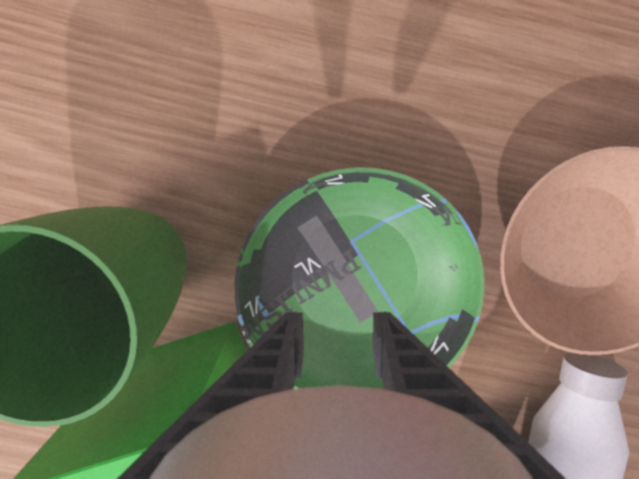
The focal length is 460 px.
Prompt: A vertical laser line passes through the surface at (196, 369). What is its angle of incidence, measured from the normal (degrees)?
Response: 90 degrees

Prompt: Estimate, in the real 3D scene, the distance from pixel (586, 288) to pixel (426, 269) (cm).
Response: 9.0 cm

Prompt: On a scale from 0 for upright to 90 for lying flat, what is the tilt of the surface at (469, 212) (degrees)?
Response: 90 degrees

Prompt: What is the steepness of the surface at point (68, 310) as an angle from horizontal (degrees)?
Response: 82 degrees

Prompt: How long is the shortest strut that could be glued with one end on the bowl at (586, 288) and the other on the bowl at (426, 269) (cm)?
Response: 0.8 cm

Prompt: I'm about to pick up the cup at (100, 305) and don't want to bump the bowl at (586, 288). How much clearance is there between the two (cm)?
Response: 15.5 cm

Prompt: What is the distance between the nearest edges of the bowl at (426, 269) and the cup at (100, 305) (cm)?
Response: 2.5 cm

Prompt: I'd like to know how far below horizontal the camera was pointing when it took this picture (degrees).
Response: 78 degrees

